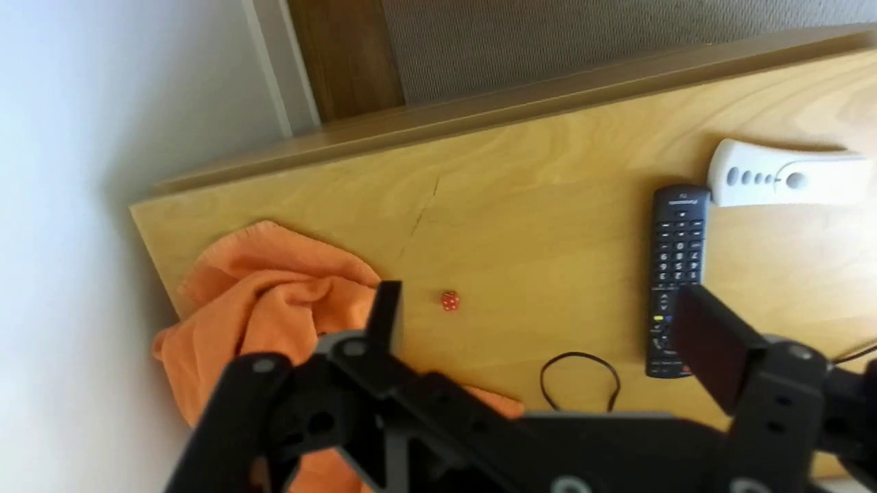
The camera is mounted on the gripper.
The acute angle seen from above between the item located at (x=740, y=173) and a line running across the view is 0 degrees.
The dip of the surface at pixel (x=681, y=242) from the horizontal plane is 6 degrees.
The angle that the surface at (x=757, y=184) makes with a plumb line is 87 degrees.
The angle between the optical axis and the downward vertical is 22 degrees.
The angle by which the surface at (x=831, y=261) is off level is 0 degrees.
